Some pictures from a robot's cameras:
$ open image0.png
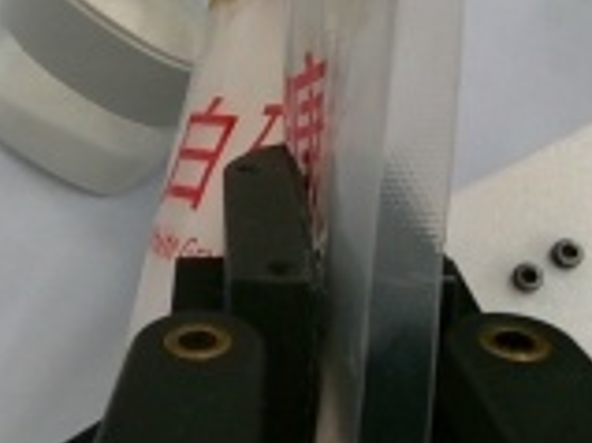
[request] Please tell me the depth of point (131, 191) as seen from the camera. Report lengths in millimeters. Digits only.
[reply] 303
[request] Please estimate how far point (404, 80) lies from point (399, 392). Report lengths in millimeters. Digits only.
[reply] 29
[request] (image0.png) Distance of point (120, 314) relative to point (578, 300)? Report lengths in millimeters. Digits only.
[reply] 199
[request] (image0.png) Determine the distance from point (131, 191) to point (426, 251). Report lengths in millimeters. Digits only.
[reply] 241
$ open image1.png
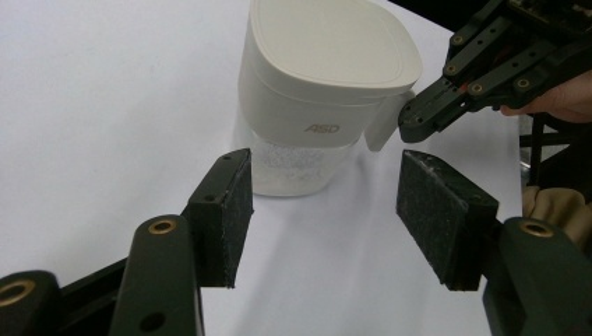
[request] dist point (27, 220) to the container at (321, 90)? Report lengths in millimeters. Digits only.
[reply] 184
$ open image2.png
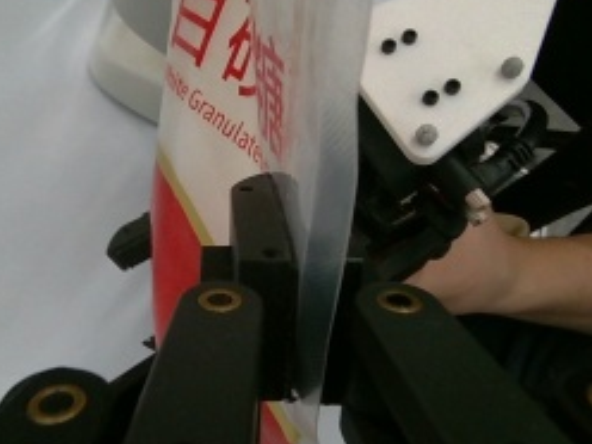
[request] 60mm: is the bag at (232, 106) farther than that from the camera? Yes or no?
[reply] yes
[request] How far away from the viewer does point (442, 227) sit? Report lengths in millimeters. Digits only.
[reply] 191
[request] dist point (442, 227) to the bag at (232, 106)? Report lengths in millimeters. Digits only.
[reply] 93
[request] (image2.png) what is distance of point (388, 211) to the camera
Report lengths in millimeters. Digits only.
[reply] 190
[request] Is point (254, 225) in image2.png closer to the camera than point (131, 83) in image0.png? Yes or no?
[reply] yes
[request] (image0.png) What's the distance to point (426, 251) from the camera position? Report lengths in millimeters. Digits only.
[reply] 75
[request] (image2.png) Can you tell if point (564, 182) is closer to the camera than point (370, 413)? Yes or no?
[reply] no
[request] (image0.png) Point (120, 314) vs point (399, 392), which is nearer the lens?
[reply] point (399, 392)
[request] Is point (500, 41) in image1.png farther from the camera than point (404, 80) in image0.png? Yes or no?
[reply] yes
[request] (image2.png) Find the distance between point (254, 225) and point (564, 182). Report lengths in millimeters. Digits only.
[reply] 567
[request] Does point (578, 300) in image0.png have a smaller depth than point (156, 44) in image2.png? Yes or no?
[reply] yes
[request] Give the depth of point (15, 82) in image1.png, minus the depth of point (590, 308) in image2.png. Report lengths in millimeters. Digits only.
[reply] -73
